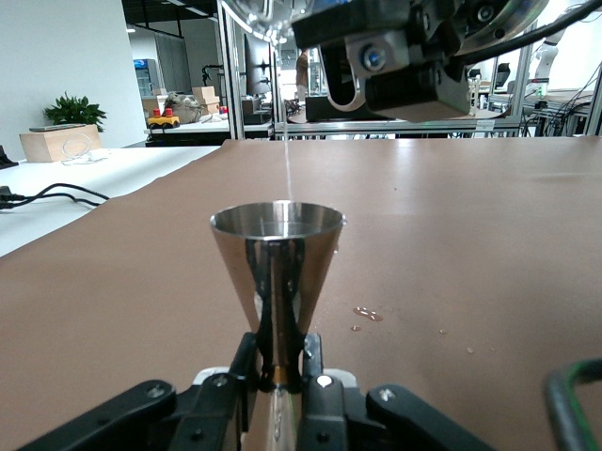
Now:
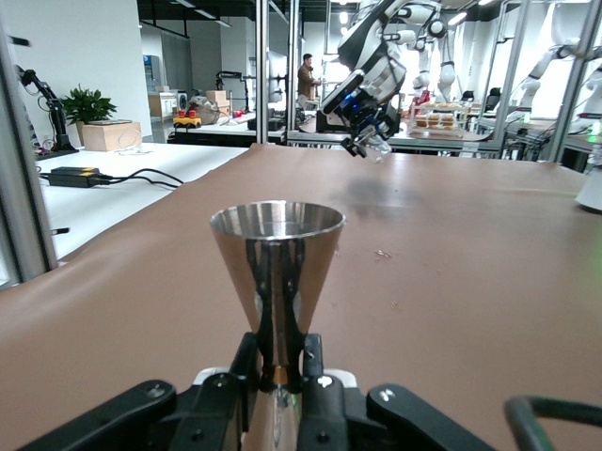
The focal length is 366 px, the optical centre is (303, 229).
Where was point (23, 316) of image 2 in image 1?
out of view
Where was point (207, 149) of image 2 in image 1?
[173, 151]
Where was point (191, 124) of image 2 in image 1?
[168, 124]
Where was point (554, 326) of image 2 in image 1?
out of view
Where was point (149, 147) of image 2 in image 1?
[102, 153]
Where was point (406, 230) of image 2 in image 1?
[408, 255]
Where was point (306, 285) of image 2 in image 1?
moved
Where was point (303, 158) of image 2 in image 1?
[283, 153]
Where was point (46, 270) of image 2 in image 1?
out of view
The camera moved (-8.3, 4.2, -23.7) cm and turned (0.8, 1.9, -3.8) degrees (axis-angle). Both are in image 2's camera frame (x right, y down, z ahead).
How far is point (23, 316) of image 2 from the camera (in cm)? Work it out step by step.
Same point in image 1: out of view, so can't triangulate
Depth: about 38.1 cm
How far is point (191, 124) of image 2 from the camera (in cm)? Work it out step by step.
Same point in image 1: (168, 124)
Lens distortion: small
With the camera's turn undone = (168, 124) rotated by (-0.8, -1.9, 3.8) degrees = (162, 119)
Disparity in x = 162 - 191 = -29 px
Pixels from centre = 162 - 303 = -141 px
Depth = (focal length * move right - pixels from centre * move ahead) / disparity = (366 * (-8.3) - (-141) * (-23.7)) / (-29) = (-3037.8 - 3341.7) / (-29) = -6379.5 / (-29) = 220.0 cm
